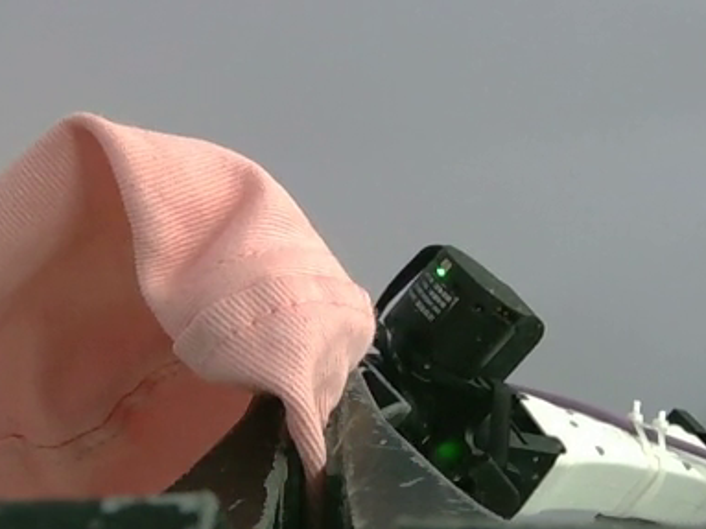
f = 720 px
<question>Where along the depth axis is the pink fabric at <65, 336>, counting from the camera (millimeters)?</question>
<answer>159 mm</answer>
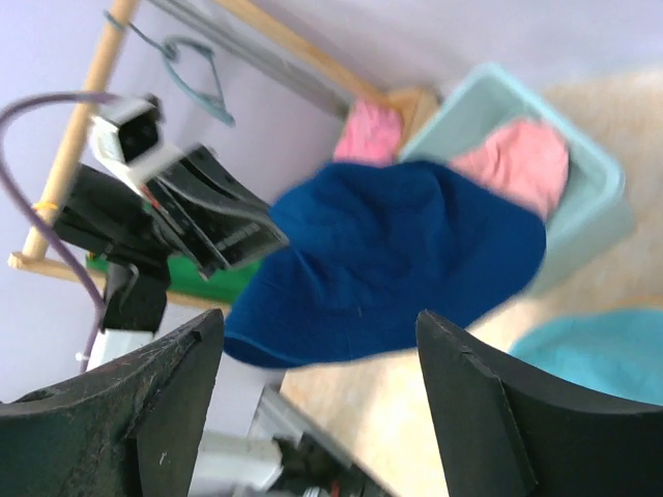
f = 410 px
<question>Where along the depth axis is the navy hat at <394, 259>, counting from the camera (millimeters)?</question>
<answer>298 mm</answer>
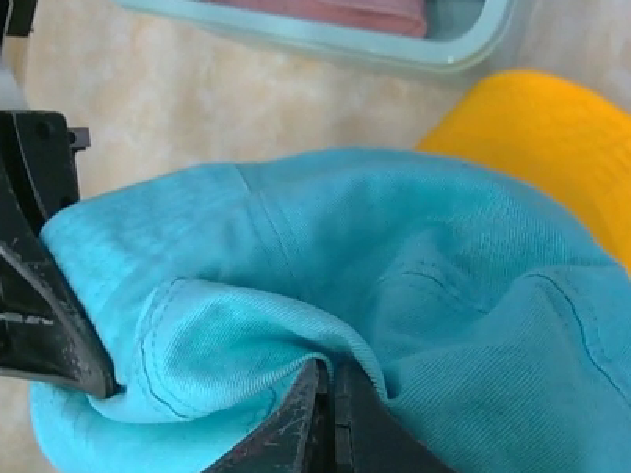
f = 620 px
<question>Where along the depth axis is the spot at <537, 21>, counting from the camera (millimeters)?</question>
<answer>449 mm</answer>
